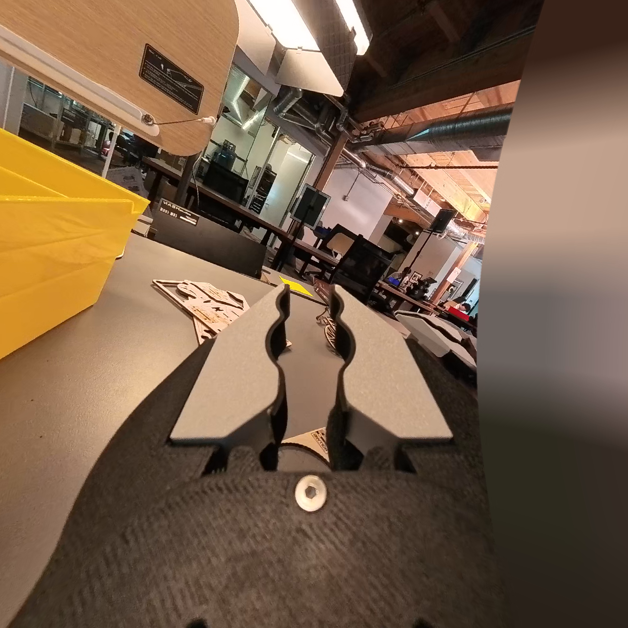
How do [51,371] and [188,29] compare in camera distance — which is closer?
[51,371]

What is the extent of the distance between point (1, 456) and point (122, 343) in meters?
0.103

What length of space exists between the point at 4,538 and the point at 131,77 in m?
0.434

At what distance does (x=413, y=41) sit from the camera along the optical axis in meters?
3.319

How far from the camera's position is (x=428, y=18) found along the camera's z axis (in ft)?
9.565

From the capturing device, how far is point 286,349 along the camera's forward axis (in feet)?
1.123

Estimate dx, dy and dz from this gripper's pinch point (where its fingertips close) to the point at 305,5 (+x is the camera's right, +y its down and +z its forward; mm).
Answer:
(-14, -451, 246)

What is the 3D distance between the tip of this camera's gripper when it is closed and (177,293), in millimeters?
246

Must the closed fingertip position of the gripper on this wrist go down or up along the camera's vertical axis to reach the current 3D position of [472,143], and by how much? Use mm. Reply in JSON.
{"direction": "up", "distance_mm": 1975}

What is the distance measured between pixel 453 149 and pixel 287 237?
2.698 metres

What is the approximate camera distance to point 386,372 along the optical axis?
0.267ft

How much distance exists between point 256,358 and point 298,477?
4.1cm

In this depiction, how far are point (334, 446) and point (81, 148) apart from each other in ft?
22.335

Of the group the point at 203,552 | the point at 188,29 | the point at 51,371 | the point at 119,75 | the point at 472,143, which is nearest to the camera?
the point at 203,552

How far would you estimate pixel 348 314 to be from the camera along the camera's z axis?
0.108 m

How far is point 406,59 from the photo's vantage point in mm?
3621

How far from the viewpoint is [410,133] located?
12.618 feet

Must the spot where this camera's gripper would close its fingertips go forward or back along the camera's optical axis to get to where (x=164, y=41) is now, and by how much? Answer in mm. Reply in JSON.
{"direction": "forward", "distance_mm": 171}

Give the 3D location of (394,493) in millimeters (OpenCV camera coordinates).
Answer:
(15, 34, 50)

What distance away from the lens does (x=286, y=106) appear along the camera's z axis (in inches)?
182.98

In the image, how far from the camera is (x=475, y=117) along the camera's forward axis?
2.916 meters

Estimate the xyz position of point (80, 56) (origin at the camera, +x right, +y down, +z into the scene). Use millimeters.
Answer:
(-249, -275, 281)

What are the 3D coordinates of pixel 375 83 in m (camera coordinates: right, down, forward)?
(0.977, -3.648, 4.177)

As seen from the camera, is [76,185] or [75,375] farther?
[76,185]

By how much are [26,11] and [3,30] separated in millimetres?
43

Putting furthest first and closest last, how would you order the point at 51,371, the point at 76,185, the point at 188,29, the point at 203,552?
the point at 188,29 → the point at 76,185 → the point at 51,371 → the point at 203,552

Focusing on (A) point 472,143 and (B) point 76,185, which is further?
(A) point 472,143
